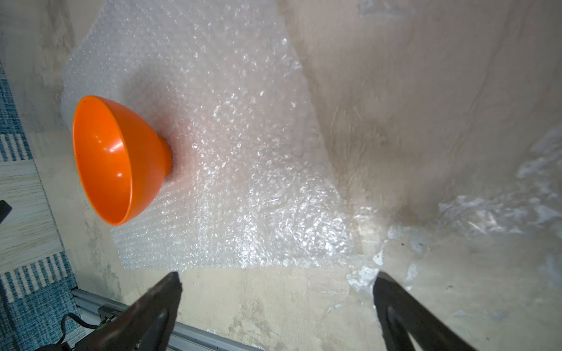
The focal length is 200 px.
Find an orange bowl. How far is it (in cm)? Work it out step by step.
Pixel: (102, 126)
Endpoints: (73, 120), (153, 199)
Apparent size = √((153 − 73)² + (199 − 120)²) = 112 px
Real size ≈ 11.3 cm
Depth = focal length × real size / apparent size = 200 × 11.3 / 112 = 20.2 cm
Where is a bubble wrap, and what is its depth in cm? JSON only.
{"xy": [198, 62], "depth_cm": 18.1}
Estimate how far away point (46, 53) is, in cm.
34.3
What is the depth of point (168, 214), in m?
0.245
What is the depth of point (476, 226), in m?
0.109
